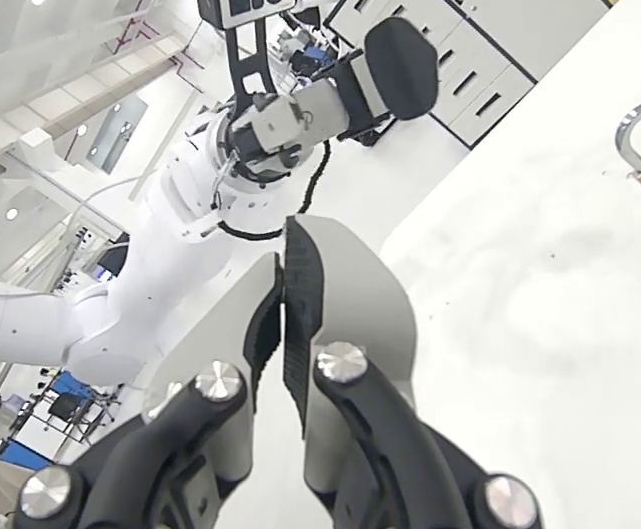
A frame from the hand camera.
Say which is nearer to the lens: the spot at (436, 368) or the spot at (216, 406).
spot at (216, 406)

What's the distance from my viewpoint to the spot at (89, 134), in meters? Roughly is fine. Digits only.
5.21

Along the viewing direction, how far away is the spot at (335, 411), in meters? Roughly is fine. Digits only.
0.08

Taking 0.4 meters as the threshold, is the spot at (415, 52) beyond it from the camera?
no

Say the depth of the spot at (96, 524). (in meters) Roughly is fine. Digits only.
0.06

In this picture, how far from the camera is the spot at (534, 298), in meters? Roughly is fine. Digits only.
0.35

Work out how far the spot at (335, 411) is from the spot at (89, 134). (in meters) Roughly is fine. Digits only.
5.99

